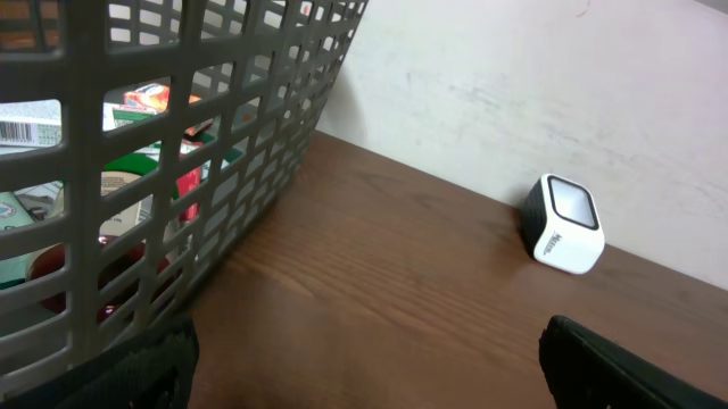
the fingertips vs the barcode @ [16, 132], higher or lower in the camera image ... lower
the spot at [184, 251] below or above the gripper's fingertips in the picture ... above
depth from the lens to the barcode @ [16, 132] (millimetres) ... 277
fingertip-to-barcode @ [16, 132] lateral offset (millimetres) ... left by 265
